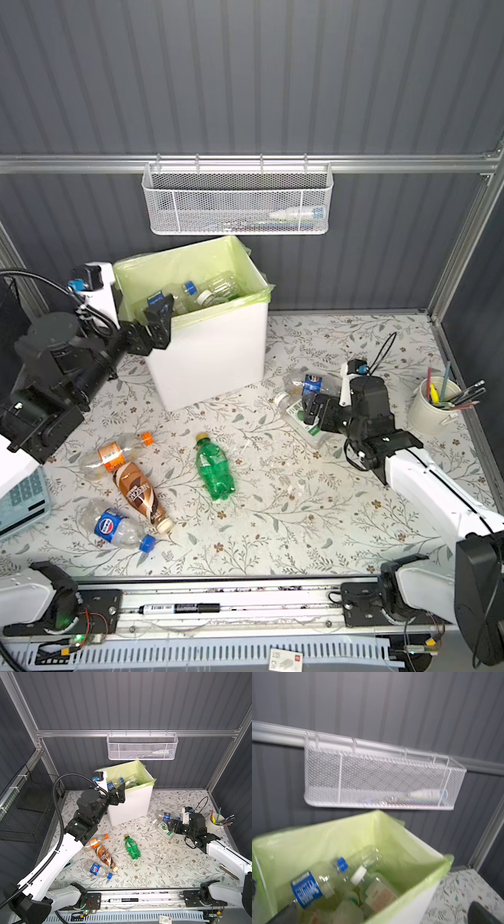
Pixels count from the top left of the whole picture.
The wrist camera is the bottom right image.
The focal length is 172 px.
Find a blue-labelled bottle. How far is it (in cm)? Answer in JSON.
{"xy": [307, 889], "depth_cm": 33.7}
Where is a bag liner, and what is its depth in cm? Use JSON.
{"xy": [322, 836], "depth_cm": 36.6}
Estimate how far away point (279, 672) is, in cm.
33.7
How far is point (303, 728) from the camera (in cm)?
39.2
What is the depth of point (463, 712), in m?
0.496
